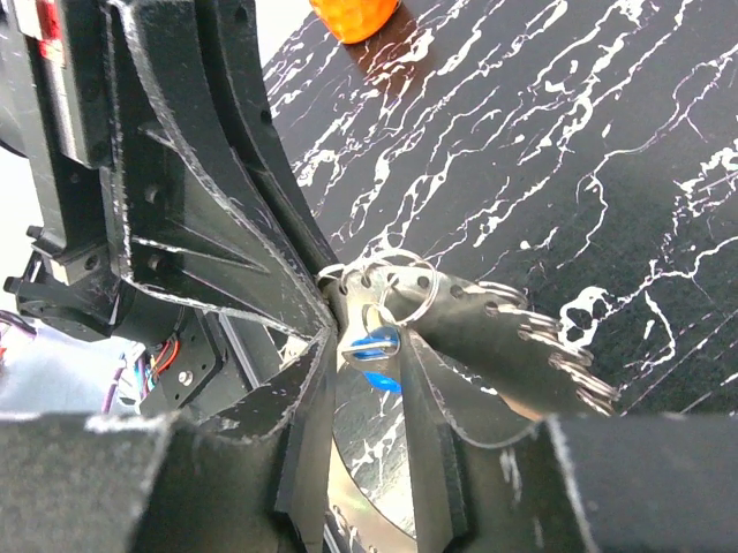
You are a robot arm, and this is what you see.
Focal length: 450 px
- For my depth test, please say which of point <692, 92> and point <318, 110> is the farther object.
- point <318, 110>
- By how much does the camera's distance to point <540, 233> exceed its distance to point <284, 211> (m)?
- 0.140m
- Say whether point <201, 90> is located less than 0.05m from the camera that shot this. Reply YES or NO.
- NO
